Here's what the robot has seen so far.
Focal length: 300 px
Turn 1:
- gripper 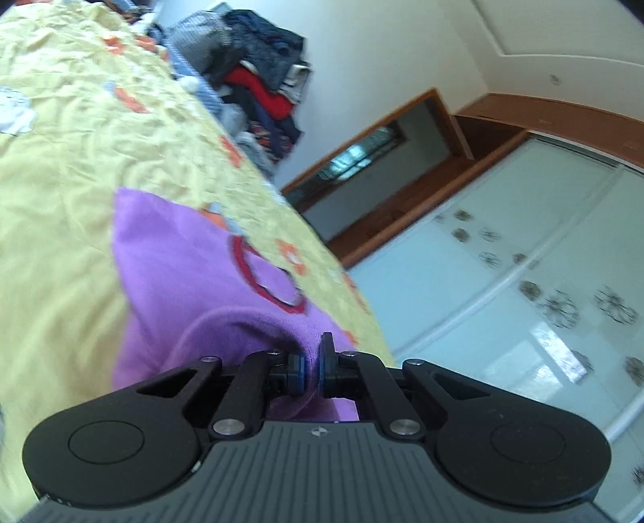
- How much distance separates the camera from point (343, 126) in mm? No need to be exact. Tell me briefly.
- Depth: 2434 millimetres.
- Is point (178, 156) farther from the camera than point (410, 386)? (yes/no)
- yes
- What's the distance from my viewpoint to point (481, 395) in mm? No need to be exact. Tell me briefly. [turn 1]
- Around 70 millimetres.
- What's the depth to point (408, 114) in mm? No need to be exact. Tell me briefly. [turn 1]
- 2693 millimetres, roughly.
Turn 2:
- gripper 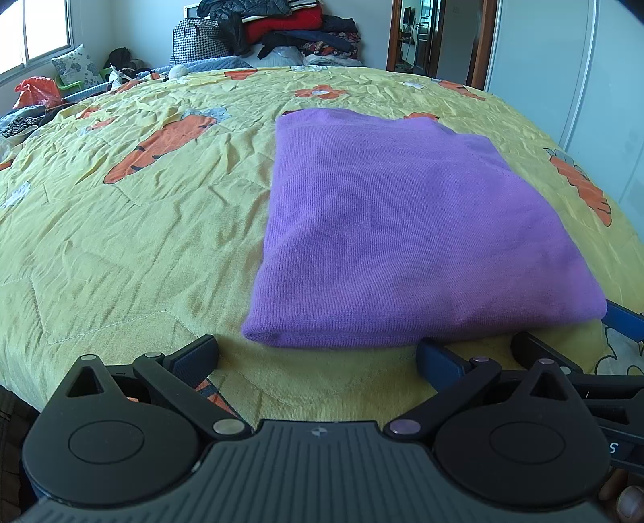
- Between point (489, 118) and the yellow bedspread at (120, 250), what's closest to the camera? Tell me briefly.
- The yellow bedspread at (120, 250), I think.
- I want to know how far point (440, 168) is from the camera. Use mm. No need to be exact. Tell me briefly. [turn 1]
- About 2893 millimetres.
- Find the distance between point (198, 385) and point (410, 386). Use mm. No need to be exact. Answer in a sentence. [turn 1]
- I'd say 63 millimetres.
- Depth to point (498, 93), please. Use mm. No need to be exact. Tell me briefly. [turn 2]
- Estimated at 1049 millimetres.
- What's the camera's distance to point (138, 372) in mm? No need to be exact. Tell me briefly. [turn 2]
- Depth: 77 millimetres.
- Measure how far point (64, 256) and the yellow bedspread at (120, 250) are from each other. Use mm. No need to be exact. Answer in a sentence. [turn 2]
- I get 65 millimetres.
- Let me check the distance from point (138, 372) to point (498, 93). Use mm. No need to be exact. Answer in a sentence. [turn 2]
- The distance is about 1584 millimetres.
